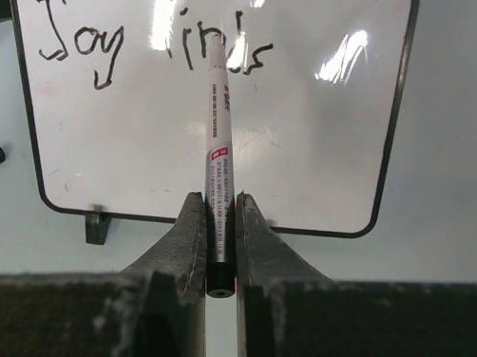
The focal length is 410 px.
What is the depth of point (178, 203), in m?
0.359
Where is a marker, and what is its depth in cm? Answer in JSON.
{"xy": [215, 178], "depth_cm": 13.6}
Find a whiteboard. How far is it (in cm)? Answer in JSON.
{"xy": [114, 22], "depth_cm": 30.6}
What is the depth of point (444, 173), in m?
0.392
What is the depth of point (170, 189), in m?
0.354
